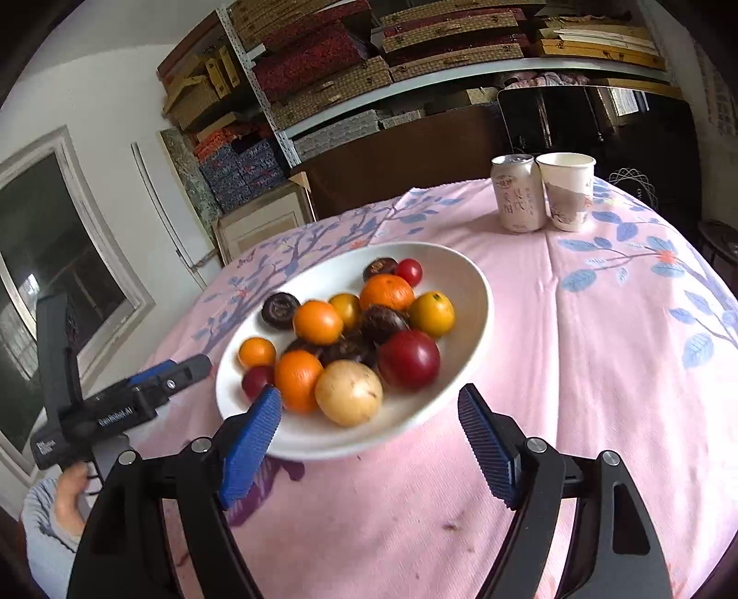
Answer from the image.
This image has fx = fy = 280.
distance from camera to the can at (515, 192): 273 mm
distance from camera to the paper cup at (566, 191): 234 mm
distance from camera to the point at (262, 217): 1251 mm
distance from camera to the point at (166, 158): 1070 mm
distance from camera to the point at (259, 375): 206 mm
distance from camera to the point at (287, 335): 303 mm
